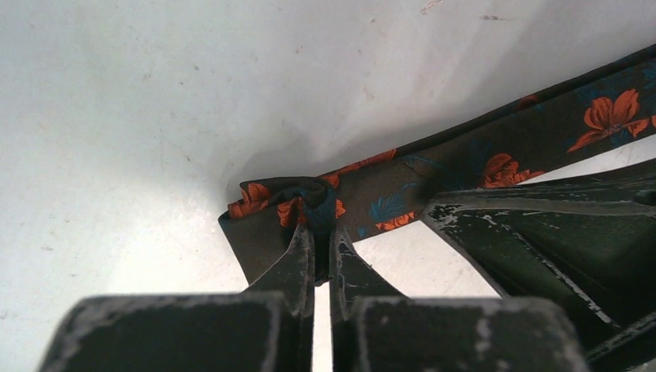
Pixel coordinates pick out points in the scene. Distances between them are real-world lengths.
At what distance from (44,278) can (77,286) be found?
0.013 metres

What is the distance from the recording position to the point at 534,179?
7.41 inches

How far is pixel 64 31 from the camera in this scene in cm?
12.0

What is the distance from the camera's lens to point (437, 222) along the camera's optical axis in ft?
0.518

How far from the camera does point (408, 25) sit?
149 millimetres

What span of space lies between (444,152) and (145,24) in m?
0.133

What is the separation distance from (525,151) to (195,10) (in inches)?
6.22

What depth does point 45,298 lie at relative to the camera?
15.2 centimetres

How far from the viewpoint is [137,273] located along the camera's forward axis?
15.9cm

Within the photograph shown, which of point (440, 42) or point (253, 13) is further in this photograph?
point (440, 42)

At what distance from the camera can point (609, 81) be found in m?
0.170

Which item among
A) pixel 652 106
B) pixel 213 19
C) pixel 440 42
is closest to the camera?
pixel 213 19

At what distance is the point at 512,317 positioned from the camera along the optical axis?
3.3 cm

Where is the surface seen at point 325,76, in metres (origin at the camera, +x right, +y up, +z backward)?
(-0.001, 0.046, -0.148)

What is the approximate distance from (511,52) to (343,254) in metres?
0.132

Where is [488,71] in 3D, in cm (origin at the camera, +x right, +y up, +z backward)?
(7.6, 5.4, -16.6)

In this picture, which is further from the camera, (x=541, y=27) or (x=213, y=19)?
(x=541, y=27)

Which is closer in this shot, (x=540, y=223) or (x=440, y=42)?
(x=540, y=223)

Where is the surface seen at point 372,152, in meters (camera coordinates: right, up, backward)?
(0.021, 0.016, -0.166)

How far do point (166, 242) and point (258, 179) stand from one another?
0.050m

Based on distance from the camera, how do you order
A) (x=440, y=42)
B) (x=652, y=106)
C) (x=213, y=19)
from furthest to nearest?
(x=652, y=106)
(x=440, y=42)
(x=213, y=19)

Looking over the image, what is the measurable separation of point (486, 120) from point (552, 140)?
35 millimetres

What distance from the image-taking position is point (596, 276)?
12.2 centimetres
